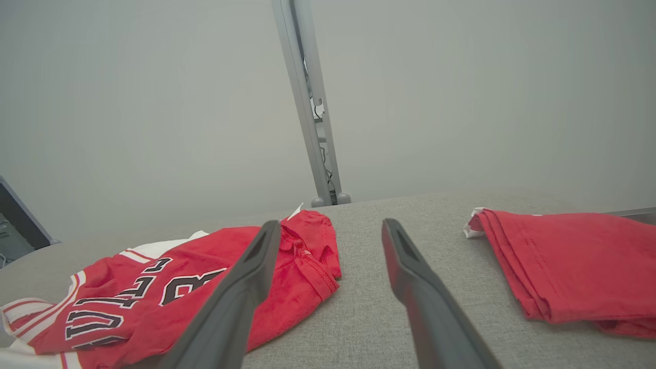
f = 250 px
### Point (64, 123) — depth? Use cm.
65.6cm.

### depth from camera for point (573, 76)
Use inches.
21.0in.

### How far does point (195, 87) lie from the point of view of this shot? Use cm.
60.1cm.

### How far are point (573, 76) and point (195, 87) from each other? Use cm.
86.4cm.

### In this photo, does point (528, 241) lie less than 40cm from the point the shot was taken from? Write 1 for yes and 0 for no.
1

